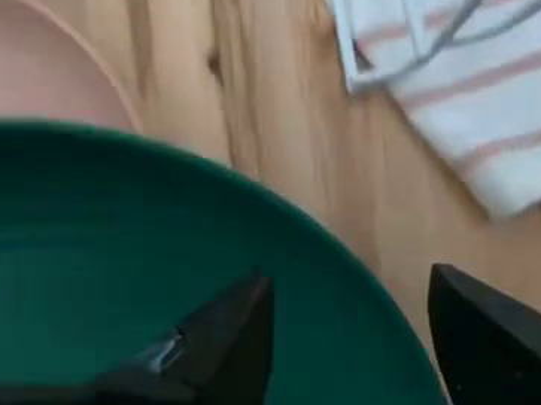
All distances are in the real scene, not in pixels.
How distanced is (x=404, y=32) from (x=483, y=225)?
8.6 cm

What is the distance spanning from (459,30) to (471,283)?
14.4cm

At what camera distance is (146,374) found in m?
0.062

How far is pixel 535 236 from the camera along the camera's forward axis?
0.186 metres

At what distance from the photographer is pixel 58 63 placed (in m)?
0.197

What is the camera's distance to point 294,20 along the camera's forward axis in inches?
8.00

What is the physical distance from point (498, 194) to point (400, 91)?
5.6cm

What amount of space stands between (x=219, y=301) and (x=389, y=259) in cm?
11.6

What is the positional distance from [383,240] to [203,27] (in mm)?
115

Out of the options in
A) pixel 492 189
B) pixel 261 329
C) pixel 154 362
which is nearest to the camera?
pixel 154 362

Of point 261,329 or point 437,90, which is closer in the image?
point 261,329

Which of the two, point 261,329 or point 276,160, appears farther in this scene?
point 276,160

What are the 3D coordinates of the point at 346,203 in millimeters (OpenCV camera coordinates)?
(31, 0, 191)

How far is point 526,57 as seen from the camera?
0.193 m

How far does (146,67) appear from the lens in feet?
0.666

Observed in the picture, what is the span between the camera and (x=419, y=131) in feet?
0.628

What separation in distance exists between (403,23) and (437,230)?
8.7 cm

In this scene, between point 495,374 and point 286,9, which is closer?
point 495,374

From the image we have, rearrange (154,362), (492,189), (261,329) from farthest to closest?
1. (492,189)
2. (261,329)
3. (154,362)

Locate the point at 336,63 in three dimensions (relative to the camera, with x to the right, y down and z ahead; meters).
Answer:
(0.027, -0.058, 0.199)

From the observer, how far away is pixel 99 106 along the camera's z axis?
19.1 cm

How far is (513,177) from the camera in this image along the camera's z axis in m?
0.181

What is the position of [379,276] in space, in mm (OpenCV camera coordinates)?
(43, 29, 187)
